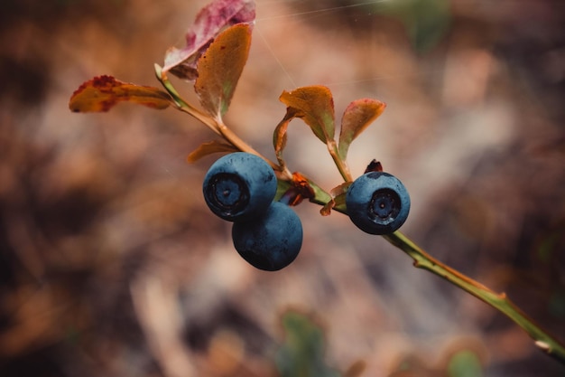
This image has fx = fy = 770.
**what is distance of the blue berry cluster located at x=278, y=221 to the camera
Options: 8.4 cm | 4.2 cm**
8.4 cm

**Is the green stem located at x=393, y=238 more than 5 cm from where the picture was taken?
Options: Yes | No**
Yes

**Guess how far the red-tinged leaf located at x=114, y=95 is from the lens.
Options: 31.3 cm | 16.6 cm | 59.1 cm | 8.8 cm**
8.8 cm

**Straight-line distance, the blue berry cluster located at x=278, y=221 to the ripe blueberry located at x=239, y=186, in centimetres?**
0.7 cm

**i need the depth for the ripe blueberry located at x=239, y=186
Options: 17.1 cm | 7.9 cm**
7.9 cm

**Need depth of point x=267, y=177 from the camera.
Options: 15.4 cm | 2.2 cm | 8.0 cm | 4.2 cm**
8.0 cm

